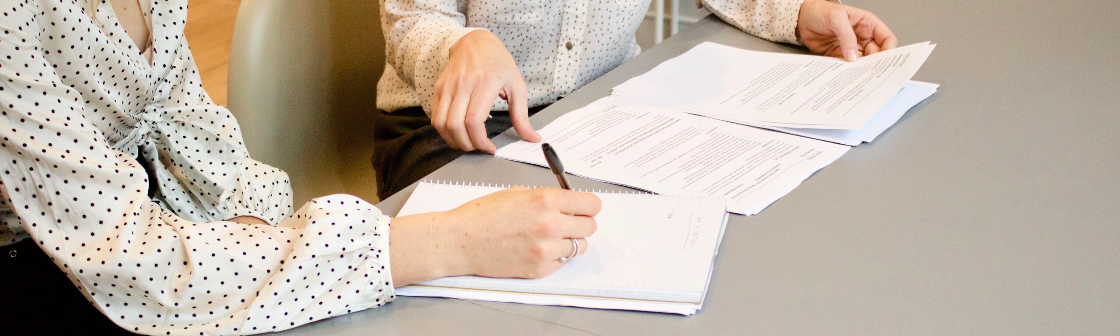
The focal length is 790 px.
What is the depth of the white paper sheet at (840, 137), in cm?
89.5
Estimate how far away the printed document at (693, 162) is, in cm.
83.4
